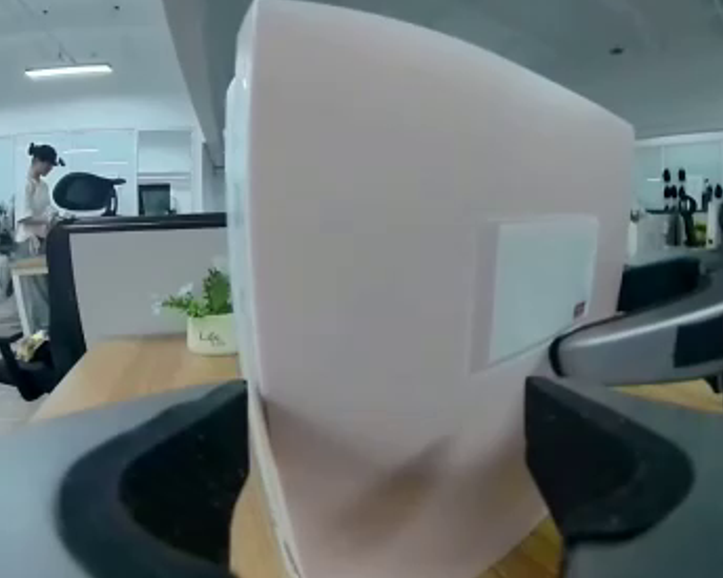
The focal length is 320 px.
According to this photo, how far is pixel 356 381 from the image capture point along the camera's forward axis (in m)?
0.105

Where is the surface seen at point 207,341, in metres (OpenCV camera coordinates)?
(-0.286, 0.104, 0.572)

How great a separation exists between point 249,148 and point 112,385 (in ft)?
1.850

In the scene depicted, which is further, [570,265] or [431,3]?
[431,3]

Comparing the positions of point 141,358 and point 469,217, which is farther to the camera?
point 141,358

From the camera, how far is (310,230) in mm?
89

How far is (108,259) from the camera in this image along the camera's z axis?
0.592 meters

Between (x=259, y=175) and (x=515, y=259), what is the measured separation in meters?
0.095

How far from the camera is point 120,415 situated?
0.227 ft

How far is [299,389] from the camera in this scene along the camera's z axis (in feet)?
0.334

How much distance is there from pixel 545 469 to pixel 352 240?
95 mm

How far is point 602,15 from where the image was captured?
7.366 ft

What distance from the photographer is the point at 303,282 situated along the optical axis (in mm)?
93

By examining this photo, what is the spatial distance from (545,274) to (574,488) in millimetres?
82

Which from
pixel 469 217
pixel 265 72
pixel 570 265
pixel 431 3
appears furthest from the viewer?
pixel 431 3

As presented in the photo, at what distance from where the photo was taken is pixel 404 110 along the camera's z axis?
0.281 feet

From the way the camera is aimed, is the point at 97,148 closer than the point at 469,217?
No

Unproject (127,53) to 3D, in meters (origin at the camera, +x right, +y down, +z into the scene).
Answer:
(-3.286, -2.982, 3.028)

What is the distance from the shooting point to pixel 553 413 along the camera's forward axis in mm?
86

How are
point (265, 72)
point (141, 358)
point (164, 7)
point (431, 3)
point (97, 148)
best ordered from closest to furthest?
point (265, 72) < point (141, 358) < point (164, 7) < point (431, 3) < point (97, 148)

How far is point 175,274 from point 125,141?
4.878m

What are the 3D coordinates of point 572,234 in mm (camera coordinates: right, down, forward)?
(94, -22, 122)
